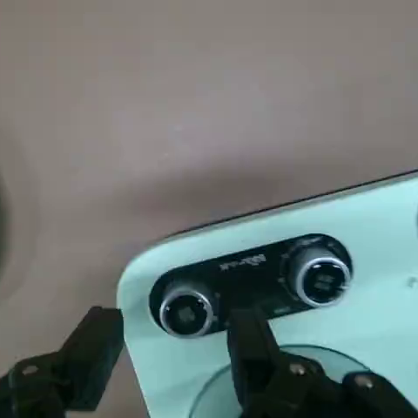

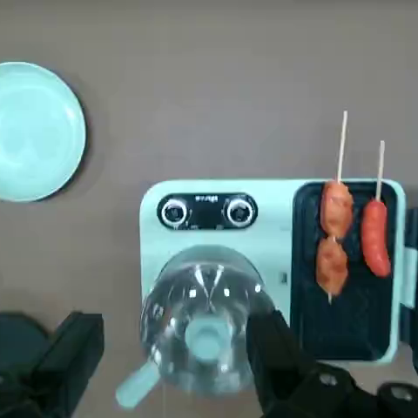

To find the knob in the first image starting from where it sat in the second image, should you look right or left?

right

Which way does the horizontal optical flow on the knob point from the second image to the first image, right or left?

right

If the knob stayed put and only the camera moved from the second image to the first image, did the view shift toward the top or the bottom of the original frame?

the top

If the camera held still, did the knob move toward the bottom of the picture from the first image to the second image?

no

